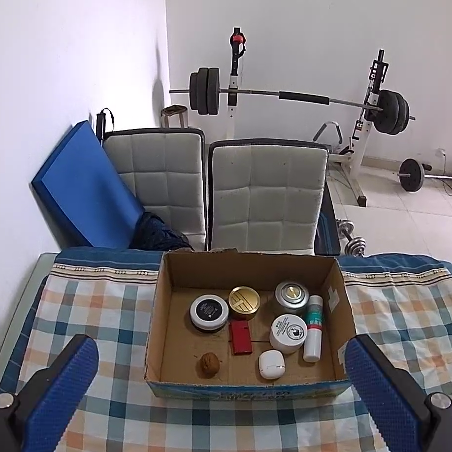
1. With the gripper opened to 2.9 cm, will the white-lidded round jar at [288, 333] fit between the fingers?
no
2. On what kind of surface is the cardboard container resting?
The cardboard container is resting on a surface covered with a plaid cloth.
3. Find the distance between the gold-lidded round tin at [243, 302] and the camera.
Depth: 57.3 cm.
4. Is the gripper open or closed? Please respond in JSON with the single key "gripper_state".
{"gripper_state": "open"}
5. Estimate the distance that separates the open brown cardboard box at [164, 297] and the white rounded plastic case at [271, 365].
Roughly 23.0 cm.
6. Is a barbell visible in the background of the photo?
Yes, a barbell is visible in the background.
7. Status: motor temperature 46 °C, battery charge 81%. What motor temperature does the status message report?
The status message reports a motor temperature of 46 °C.
